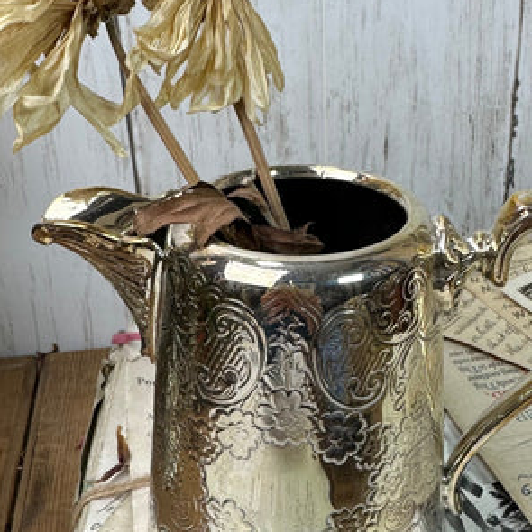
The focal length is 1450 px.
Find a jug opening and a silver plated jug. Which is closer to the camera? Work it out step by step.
Jug opening: at (341, 211), depth ≈ 38.4 cm
Silver plated jug: at (316, 404), depth ≈ 34.0 cm
Comparison: 34.0 < 38.4
Closer to the camera: silver plated jug
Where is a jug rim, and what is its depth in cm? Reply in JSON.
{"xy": [316, 258], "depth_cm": 33.3}
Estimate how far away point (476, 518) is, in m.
0.43
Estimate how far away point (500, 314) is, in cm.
50.8
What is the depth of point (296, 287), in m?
0.33
